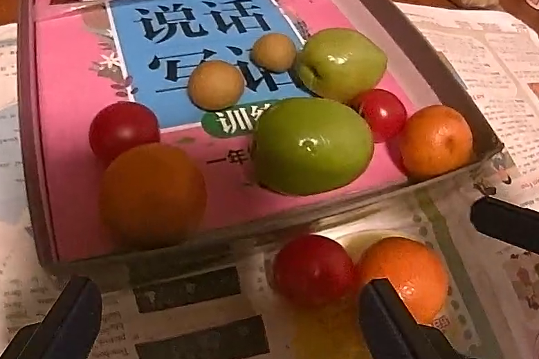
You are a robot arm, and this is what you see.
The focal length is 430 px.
Estimate the red tomato's real width, not how big it looks in the image. Answer in a sentence.
Answer:
In reality, the red tomato is 0.033 metres wide.
how far is the red tomato @ column 313, row 269 from the metal tray @ column 174, row 252 in real life
Answer in a sentence.
Answer:
The distance separating the metal tray and the red tomato is roughly 0.054 metres.
